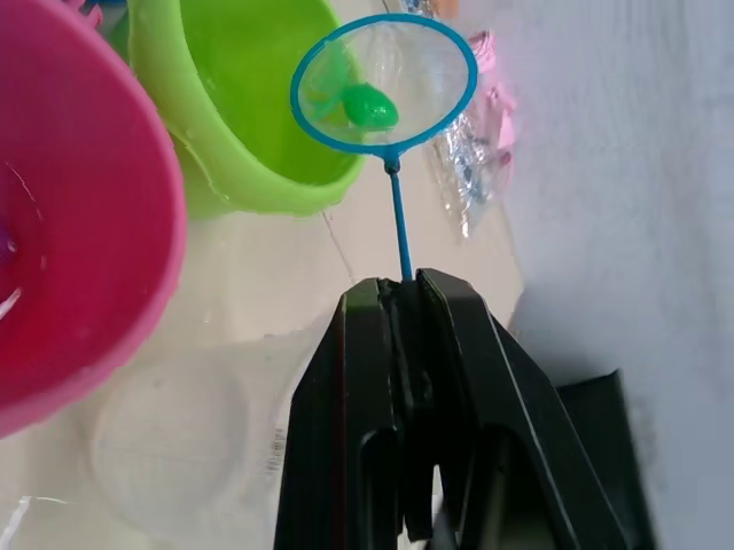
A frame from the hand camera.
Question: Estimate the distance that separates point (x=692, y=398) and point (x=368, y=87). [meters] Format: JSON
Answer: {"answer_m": 0.869}

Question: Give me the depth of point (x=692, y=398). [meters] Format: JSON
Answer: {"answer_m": 0.770}

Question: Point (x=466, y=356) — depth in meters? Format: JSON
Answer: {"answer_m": 0.061}

